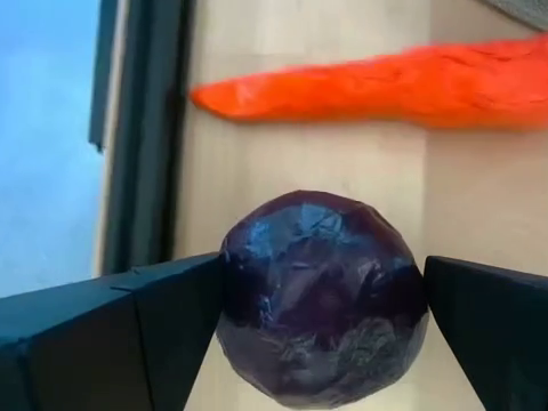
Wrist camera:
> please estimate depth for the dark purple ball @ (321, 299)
~8.6 cm.
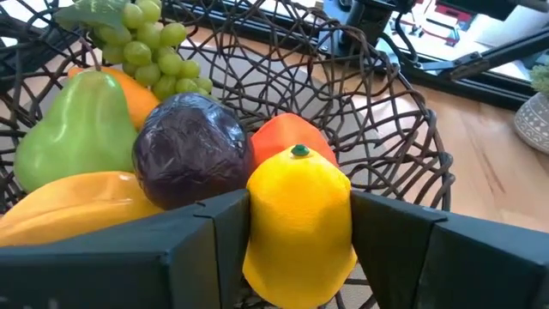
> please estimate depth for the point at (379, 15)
~38.1 cm.
